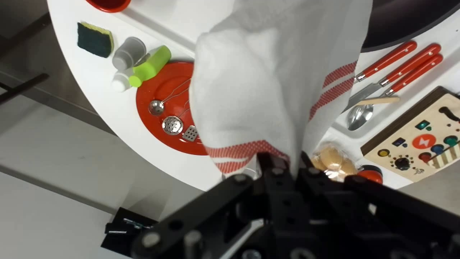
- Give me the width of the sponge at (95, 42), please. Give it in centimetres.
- Best guess: 7.0 centimetres.
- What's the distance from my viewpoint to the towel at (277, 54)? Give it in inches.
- It's 5.7 inches away.
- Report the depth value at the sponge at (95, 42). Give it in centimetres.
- Roughly 51.2 centimetres.
